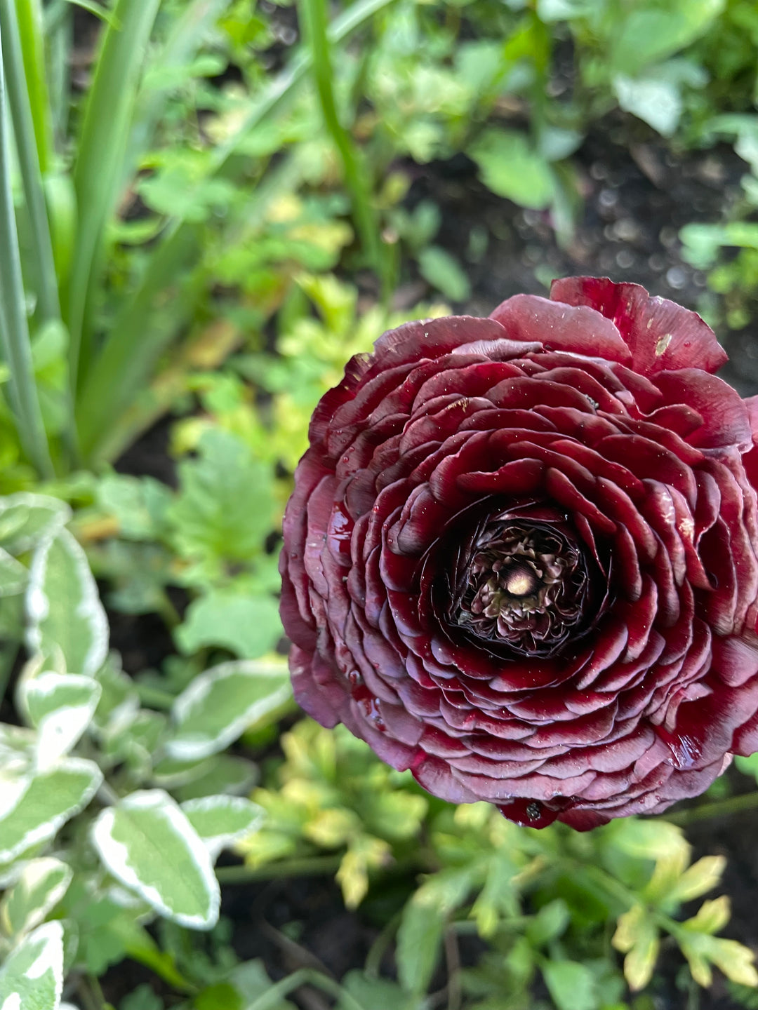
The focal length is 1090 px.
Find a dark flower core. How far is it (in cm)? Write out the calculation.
Position in the image: (521, 585)
Edges: (457, 550), (594, 621)
Span in pixels = √((594 − 457)² + (621 − 550)²) = 154 px
Actual span ≈ 2.2 cm
Depth = focal length × actual span ÷ span in pixels = 1090 × 2.2 ÷ 154 = 15.6 cm
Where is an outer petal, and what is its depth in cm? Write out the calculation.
Position in the image: (647, 323)
Edges: (554, 281), (721, 364)
Span in pixels = √((721 − 554)² + (364 − 281)²) = 186 px
Actual span ≈ 2.6 cm
Depth = focal length × actual span ÷ span in pixels = 1090 × 2.6 ÷ 186 = 15.2 cm
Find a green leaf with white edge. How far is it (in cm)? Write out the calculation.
Position in the image: (66, 606)
Edges: (50, 539), (82, 674)
Span in pixels = √((82 − 50)² + (674 − 539)²) = 139 px
Actual span ≈ 3.1 cm
Depth = focal length × actual span ÷ span in pixels = 1090 × 3.1 ÷ 139 = 24.3 cm
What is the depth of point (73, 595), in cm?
24.3
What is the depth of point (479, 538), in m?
0.152
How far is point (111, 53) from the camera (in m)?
0.232
